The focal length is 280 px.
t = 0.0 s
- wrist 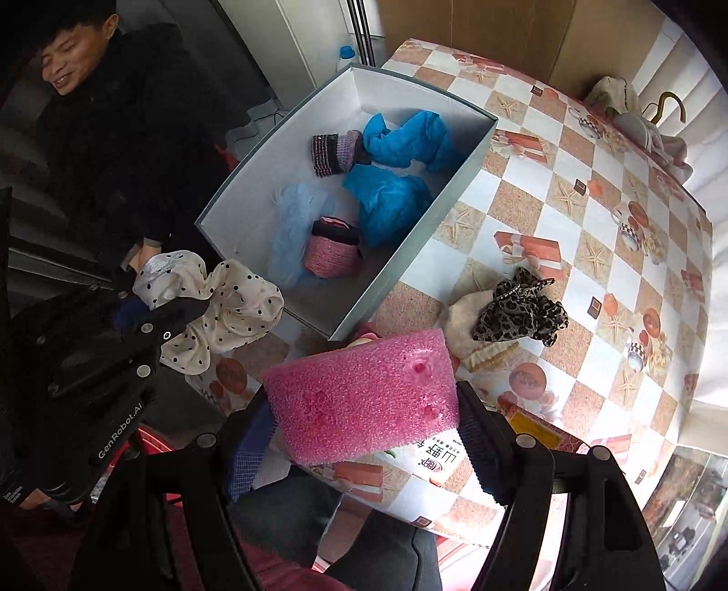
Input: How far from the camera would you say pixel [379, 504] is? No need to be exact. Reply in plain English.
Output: About 28 cm from the camera.
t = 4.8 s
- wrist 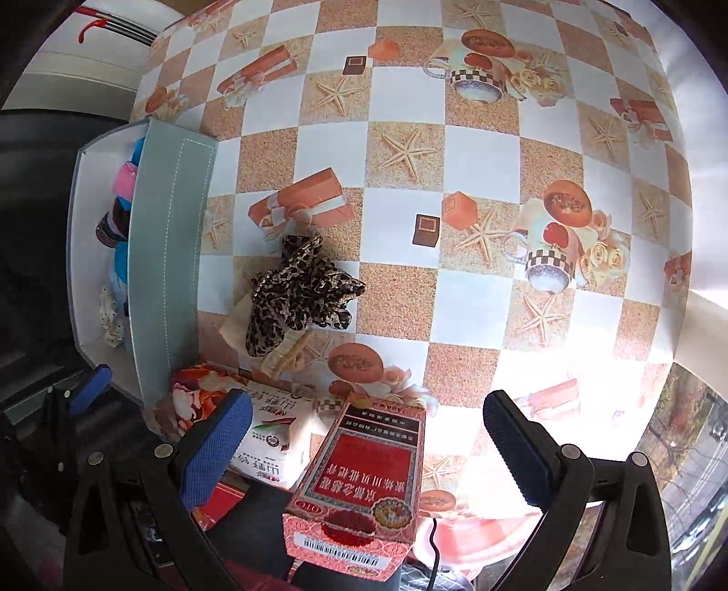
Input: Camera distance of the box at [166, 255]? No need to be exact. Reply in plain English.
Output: About 22 cm.
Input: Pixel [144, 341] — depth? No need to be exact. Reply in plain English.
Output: Around 21 cm.
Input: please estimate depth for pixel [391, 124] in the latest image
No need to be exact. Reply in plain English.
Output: 20 cm or so.
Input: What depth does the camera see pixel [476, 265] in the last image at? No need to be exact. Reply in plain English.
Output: Roughly 22 cm from the viewpoint.
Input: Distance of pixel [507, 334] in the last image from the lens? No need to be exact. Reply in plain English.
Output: About 22 cm.
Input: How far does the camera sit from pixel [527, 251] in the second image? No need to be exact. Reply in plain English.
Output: Depth: 20 cm.
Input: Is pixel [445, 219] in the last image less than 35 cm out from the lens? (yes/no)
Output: yes
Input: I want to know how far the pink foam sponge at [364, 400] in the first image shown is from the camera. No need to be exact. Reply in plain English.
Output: The pink foam sponge at [364, 400] in the first image shown sits about 10 cm away.
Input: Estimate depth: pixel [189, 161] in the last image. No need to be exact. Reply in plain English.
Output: Somewhere near 20 cm.
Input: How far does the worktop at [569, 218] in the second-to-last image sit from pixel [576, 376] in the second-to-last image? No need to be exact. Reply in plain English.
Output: roughly 21 cm
